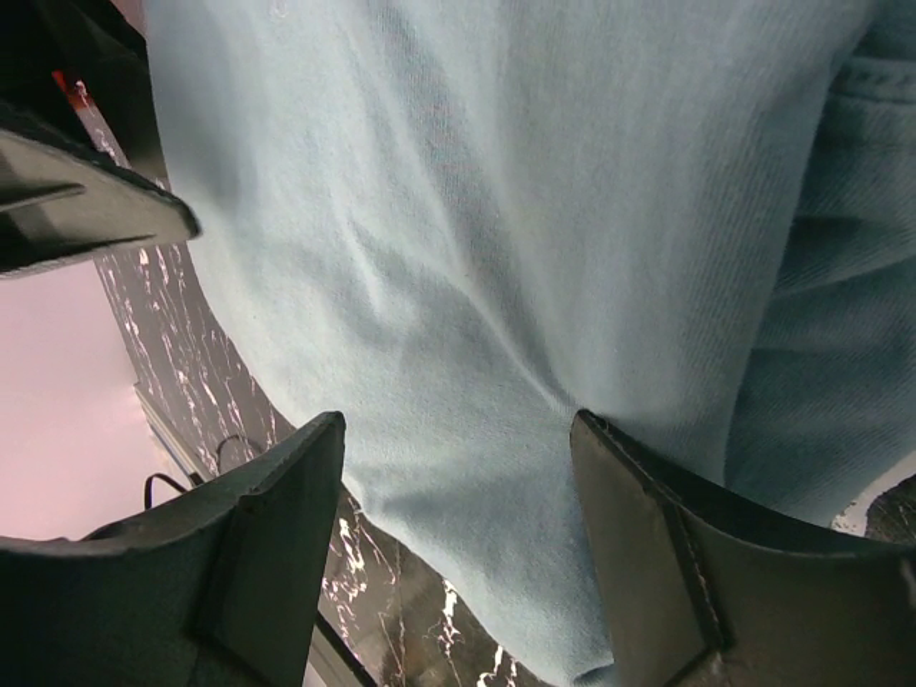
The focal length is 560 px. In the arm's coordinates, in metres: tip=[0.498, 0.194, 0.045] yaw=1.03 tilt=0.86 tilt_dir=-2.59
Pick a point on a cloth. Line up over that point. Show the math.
Cloth: pixel (501, 215)
Where the gripper would land: (482, 407)
Offset right in the picture ~ 0.004 m
Offset up in the picture ~ 0.054 m
Picture right, in the arm's axes = (cos(yaw), sin(yaw)) = (cos(1.03), sin(1.03)) = (0.515, 0.857)
Picture up, in the arm's axes = (-sin(yaw), cos(yaw)) = (-0.857, 0.515)
Move = offset right * picture right + offset up * picture up = 0.004 * (0.515, 0.857) + 0.054 * (-0.857, 0.515) = (-0.044, 0.031) m
Goal = tip + move = (0.498, 0.194) + (-0.044, 0.031) = (0.454, 0.225) m
Length of the move = sqrt((-0.044)**2 + 0.031**2) = 0.054 m
Lined up before moving (within 0.02 m)? 0.054 >= 0.02, so no
